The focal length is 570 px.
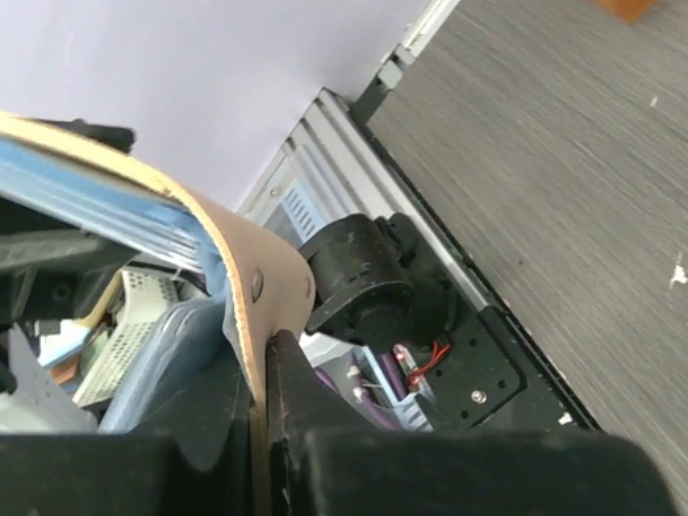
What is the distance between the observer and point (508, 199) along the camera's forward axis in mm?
480

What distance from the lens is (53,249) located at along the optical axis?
143 millimetres

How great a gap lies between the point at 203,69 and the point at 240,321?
548 mm

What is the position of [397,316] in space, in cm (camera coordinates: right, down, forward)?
(3.6, 4.1, 40.5)

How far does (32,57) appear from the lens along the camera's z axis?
50.9 centimetres

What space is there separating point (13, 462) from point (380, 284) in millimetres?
357

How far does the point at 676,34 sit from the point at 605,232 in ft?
0.454

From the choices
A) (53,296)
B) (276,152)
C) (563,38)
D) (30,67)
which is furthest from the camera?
(276,152)

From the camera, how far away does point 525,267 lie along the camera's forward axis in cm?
45.8

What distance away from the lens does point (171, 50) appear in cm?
56.8

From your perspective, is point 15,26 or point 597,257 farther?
point 15,26

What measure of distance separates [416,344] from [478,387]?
0.057m

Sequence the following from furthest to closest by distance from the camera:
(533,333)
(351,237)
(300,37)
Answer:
(300,37)
(533,333)
(351,237)

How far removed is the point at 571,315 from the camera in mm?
427

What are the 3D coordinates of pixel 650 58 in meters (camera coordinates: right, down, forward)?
(0.210, -0.138, 0.424)

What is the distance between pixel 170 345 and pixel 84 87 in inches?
20.99

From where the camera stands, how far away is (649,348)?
388 mm

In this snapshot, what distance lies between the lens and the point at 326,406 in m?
0.091

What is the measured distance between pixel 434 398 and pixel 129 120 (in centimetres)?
42.3

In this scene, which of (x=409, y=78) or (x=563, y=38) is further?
(x=409, y=78)

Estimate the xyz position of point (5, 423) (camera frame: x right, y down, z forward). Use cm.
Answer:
(-22.3, 10.9, 34.8)

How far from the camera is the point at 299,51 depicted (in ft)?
2.078

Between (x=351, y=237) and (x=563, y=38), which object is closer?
(x=351, y=237)
